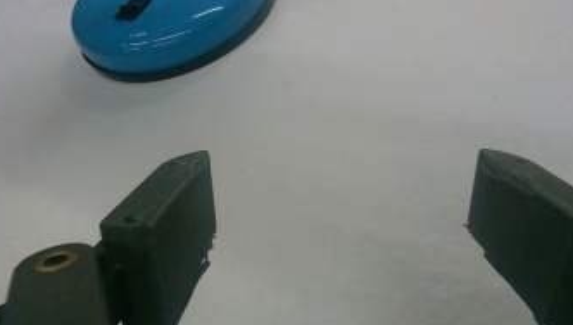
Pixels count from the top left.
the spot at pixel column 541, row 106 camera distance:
16 cm
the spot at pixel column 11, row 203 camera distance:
21 cm
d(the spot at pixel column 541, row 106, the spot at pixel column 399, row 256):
10 cm
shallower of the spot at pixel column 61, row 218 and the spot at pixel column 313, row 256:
The spot at pixel column 313, row 256
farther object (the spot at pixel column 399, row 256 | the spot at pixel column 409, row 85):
The spot at pixel column 409, row 85
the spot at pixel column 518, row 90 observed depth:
17 cm
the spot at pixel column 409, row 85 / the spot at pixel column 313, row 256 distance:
10 cm
